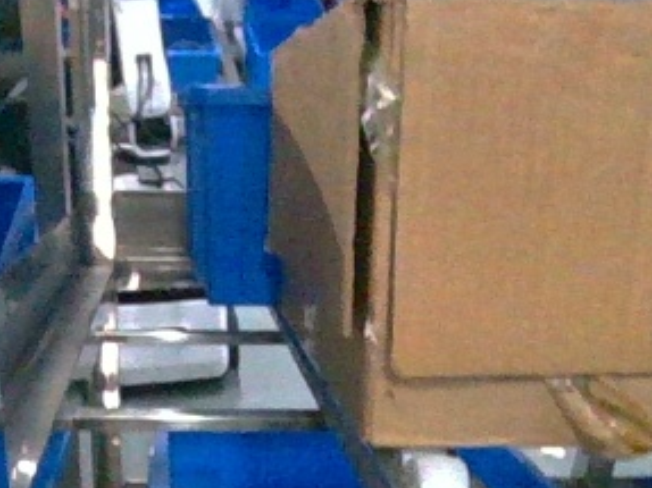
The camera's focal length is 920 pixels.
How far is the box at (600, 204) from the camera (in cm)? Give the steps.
Actual size ≈ 18.0 cm
Endpoints: (593, 447), (606, 3)
Size in the image = √((606 − 593)² + (447 − 3)²) = 444 px
Depth = focal length × actual size / size in the image = 920 × 18.0 / 444 = 37.3 cm
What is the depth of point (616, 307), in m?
0.379
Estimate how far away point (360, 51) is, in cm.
37.1
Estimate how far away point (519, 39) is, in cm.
34.7
